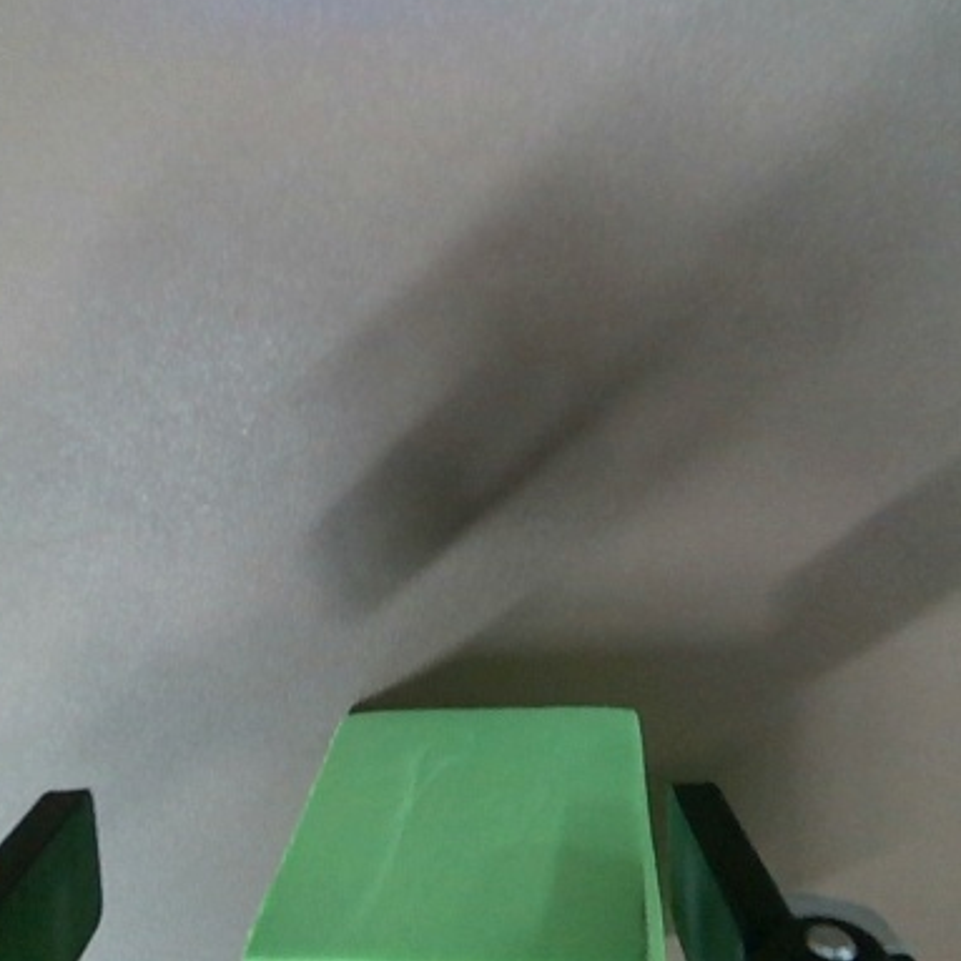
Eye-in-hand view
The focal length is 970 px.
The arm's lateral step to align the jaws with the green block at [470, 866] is 0.014 metres to the right.
